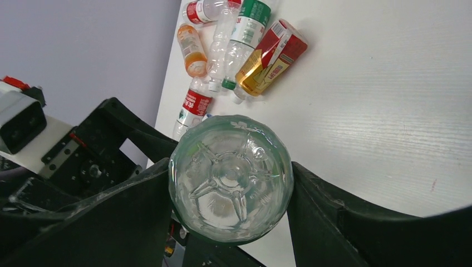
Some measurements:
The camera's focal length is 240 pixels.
> Check this for me: is the bottle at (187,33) narrower than 10 centimeters?
Yes.
> Quick one: in the image, is the white cap at (236,100) down or up from the bottle?
down
> with the bottle as reference, is the green cap at (228,84) up or down in the image
down
